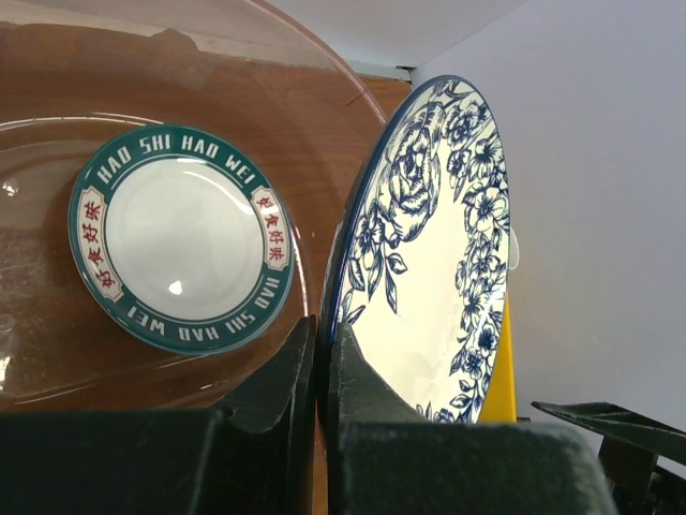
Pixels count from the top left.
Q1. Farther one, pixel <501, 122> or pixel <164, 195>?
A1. pixel <501, 122>

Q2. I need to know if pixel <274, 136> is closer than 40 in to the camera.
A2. yes

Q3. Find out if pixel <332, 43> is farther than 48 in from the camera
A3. no

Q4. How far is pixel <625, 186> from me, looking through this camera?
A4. 25.4 in

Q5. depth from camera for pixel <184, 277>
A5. 13.9 in

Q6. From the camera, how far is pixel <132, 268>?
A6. 12.6 in

